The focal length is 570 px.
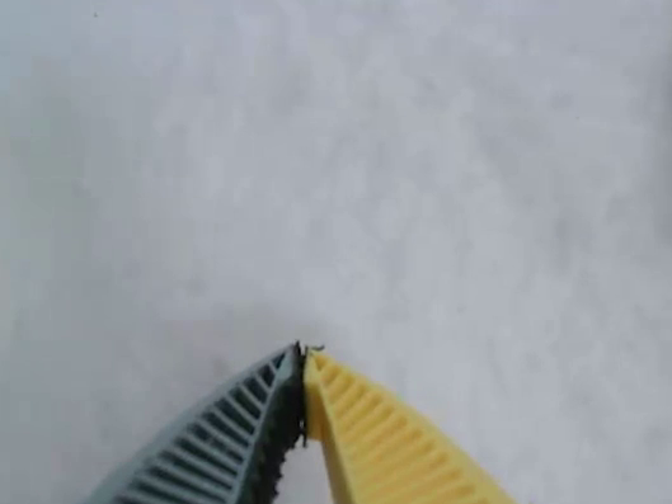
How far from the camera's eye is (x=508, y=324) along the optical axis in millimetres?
152

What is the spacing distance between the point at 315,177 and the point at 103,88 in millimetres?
74

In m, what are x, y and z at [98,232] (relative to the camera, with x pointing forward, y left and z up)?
(0.169, 0.070, 0.006)

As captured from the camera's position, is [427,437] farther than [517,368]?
No

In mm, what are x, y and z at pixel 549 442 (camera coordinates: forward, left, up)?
(144, -54, -48)

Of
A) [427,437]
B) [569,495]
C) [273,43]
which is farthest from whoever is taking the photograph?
[273,43]

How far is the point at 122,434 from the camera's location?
0.503ft

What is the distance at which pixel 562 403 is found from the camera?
5.75 inches

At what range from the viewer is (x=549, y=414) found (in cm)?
14.6

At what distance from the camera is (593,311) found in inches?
5.96

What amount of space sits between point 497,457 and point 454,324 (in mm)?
35

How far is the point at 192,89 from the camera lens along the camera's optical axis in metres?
0.18

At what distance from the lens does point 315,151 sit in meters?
0.17

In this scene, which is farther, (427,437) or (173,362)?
(173,362)

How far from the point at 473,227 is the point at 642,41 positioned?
0.08m

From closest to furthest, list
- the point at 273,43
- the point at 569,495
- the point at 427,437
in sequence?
the point at 427,437 < the point at 569,495 < the point at 273,43

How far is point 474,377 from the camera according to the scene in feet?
0.49

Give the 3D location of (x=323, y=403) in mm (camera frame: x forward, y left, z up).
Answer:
(111, 2, -30)

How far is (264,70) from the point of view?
179 mm

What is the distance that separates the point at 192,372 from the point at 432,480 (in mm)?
85

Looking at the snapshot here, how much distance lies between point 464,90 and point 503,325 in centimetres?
7.1

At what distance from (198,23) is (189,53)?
0.44 inches
